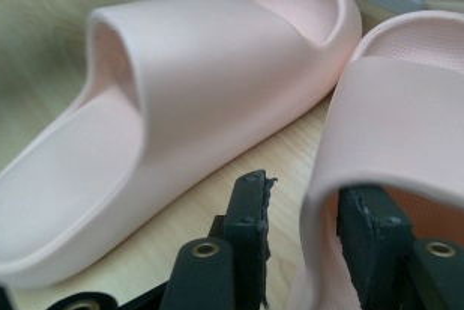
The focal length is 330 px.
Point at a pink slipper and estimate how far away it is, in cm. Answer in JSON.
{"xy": [210, 69], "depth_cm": 14.8}
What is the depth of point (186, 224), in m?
0.185
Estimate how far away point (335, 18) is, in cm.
17.8
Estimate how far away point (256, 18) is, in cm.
15.4
